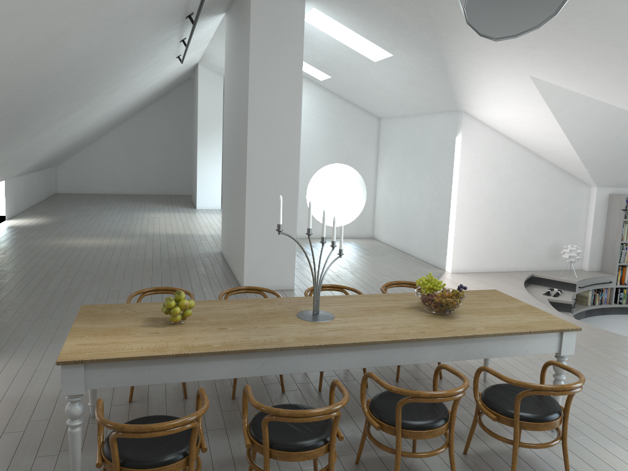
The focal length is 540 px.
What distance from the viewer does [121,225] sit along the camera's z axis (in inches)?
484

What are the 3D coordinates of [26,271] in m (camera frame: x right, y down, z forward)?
(-4.15, 0.75, 7.85)

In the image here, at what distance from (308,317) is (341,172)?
1544 cm

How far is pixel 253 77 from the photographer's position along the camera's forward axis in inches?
273

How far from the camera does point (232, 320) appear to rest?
362 cm

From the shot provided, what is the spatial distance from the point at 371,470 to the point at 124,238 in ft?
27.8

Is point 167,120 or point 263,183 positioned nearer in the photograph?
point 263,183

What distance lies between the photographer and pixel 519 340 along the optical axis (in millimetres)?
3692

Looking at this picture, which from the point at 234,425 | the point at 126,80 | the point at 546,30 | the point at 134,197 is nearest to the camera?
the point at 234,425

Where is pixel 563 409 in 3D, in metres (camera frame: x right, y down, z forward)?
(1.53, 1.17, 3.33)

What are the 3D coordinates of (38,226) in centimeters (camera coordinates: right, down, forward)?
(-592, 16, 1168)

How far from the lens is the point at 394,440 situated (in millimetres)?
3713

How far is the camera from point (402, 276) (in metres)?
8.53

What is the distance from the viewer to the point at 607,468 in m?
3.49

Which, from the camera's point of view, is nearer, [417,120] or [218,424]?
[218,424]

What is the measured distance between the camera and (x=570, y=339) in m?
3.79

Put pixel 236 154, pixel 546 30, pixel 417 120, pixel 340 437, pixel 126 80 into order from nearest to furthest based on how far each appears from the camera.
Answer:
pixel 340 437
pixel 546 30
pixel 236 154
pixel 126 80
pixel 417 120

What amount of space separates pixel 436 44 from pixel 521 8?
6.33 metres

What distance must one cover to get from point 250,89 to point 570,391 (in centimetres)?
523

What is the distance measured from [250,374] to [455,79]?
5.52m

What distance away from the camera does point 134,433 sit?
2.38 m

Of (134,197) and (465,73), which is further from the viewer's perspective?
(134,197)

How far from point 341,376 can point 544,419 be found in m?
1.93
